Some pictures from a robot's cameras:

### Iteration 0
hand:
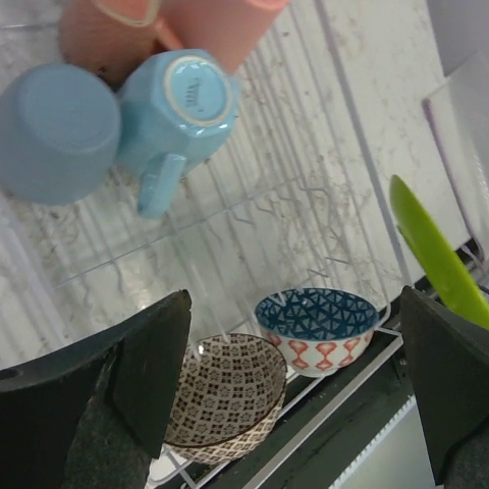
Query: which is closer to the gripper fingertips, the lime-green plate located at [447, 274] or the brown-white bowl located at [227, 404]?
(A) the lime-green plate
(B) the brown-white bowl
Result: A
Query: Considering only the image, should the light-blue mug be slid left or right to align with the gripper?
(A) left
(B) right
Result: B
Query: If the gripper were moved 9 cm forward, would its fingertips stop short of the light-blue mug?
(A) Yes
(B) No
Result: A
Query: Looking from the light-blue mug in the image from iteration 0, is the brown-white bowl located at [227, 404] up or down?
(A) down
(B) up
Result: A

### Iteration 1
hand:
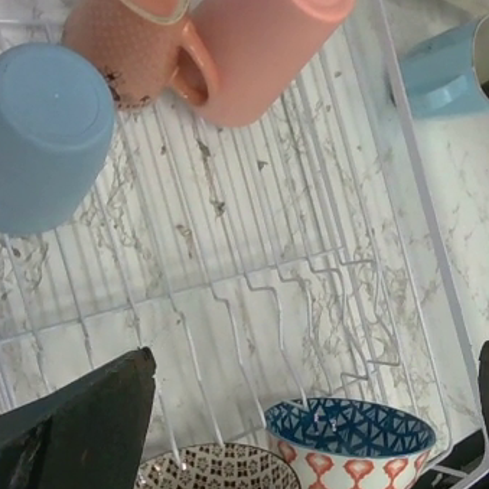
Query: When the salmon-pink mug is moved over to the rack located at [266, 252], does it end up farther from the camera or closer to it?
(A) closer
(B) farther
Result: B
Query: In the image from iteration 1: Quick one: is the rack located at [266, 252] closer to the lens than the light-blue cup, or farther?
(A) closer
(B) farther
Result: B
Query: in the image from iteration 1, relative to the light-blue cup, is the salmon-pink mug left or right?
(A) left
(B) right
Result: B
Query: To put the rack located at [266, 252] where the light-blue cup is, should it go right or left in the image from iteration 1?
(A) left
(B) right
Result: A
